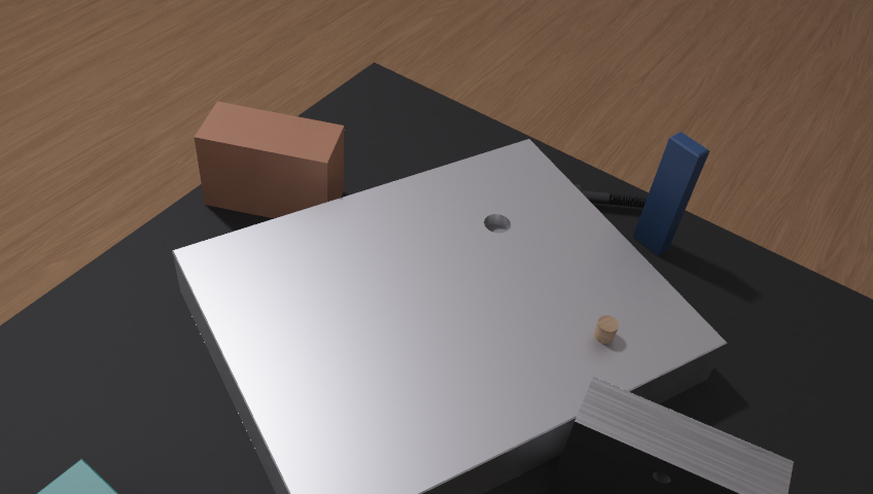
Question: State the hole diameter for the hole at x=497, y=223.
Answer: roughly 12 mm

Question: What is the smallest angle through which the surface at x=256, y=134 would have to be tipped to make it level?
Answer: roughly 0°

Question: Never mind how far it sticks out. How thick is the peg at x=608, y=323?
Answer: roughly 8 mm

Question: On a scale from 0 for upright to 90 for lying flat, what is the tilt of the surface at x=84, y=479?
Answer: roughly 90°

